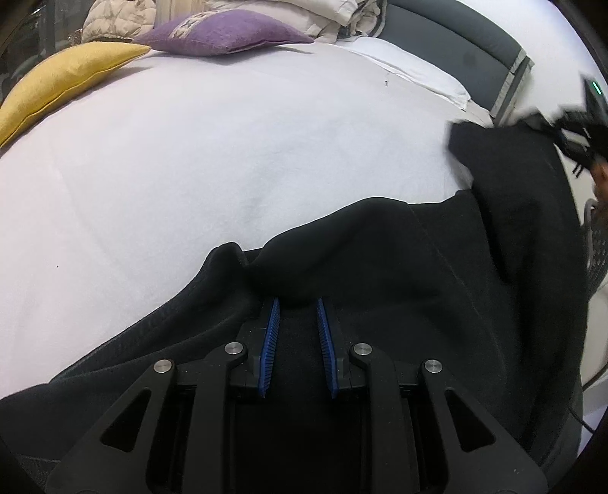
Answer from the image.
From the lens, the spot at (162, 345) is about 3.9 inches away.
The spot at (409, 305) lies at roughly 5.3 inches from the camera.
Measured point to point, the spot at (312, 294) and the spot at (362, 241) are 1.8 inches apart.
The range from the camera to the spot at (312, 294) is 5.0 inches.
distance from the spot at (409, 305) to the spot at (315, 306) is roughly 2.5 inches
